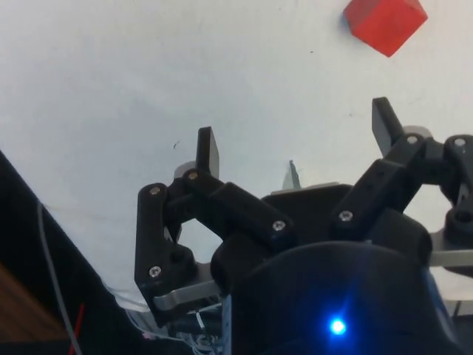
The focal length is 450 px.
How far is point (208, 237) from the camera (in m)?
0.739
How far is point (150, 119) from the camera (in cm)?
55.8
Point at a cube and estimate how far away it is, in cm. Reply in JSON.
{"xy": [385, 22], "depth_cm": 40.8}
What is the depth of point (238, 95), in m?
0.531
